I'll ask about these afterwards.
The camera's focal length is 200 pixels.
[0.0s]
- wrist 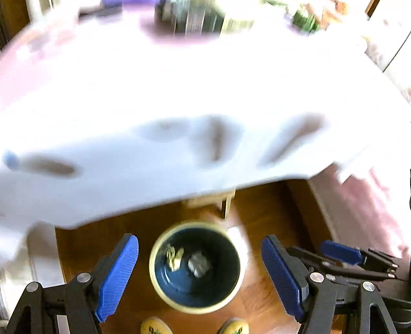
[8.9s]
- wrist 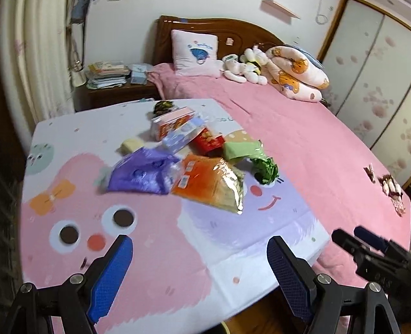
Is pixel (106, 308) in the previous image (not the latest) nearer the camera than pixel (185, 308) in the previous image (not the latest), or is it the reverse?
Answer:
Pixel (106, 308) in the previous image (not the latest).
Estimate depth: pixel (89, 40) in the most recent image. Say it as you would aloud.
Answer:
One hundred seven centimetres.
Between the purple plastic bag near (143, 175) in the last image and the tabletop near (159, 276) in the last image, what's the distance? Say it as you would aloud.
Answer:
Twenty centimetres.
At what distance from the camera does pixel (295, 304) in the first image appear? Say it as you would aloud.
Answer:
Six centimetres.
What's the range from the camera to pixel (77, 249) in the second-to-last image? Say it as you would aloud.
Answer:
Fifty-seven centimetres.
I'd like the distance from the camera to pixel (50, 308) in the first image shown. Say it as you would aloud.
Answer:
Five centimetres.
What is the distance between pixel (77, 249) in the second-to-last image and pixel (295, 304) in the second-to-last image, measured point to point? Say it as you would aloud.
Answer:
Seventy-six centimetres.
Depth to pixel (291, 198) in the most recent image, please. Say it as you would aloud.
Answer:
Forty-nine centimetres.
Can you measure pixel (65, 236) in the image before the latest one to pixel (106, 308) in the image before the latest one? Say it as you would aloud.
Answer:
Seventy-four centimetres.
